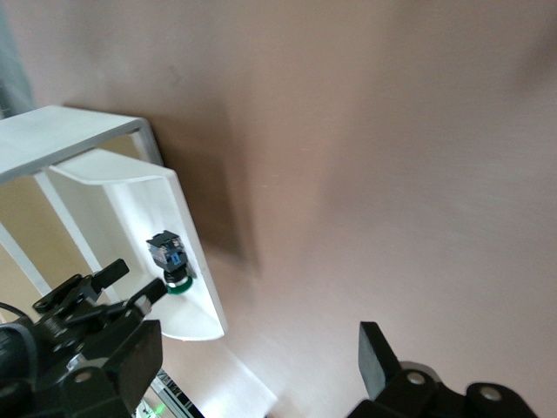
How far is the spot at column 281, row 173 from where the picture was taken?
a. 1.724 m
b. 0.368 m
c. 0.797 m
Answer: b. 0.368 m
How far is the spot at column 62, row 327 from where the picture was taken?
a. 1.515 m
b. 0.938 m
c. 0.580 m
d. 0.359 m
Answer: d. 0.359 m
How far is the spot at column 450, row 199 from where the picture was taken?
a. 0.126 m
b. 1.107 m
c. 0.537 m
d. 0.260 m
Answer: d. 0.260 m
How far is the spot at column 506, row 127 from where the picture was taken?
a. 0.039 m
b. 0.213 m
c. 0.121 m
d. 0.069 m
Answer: b. 0.213 m
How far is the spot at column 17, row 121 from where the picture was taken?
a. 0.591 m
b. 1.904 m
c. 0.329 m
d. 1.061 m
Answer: a. 0.591 m
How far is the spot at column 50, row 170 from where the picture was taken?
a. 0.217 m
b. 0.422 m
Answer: b. 0.422 m
